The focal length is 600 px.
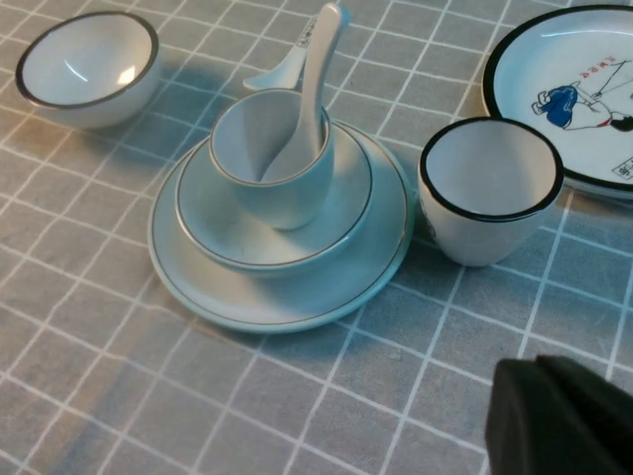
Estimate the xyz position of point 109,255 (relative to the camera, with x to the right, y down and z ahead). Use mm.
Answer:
(-145, 13, 419)

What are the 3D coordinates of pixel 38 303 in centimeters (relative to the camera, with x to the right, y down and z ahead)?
(-18.8, 4.5, 40.5)

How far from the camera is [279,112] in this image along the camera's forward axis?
36.8cm

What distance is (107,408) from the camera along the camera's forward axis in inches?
14.23

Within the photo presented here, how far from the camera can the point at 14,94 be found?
51.6 centimetres

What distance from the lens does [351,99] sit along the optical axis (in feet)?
1.575

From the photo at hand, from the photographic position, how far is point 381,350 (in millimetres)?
365

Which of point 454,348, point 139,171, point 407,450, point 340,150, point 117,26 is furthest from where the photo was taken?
point 117,26

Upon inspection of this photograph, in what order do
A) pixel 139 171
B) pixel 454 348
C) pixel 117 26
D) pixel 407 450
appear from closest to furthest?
pixel 407 450, pixel 454 348, pixel 139 171, pixel 117 26

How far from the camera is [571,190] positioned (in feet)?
1.376

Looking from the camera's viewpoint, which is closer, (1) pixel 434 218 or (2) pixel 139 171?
(1) pixel 434 218

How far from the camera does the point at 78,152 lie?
18.63 inches

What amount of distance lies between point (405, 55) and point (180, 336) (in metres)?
0.294

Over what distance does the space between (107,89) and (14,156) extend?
0.297ft

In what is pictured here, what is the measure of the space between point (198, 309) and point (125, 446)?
0.294 ft

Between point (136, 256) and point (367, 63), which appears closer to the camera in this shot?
point (136, 256)

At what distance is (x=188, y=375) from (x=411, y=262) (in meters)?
0.160

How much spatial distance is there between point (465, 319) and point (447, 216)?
78 millimetres

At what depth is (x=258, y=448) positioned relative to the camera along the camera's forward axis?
34.0 centimetres

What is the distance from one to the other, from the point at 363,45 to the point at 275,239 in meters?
0.224

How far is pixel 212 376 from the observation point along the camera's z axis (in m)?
0.366

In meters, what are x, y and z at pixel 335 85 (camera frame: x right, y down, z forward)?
(0.015, -0.124, 0.490)

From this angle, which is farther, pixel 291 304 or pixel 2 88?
pixel 2 88
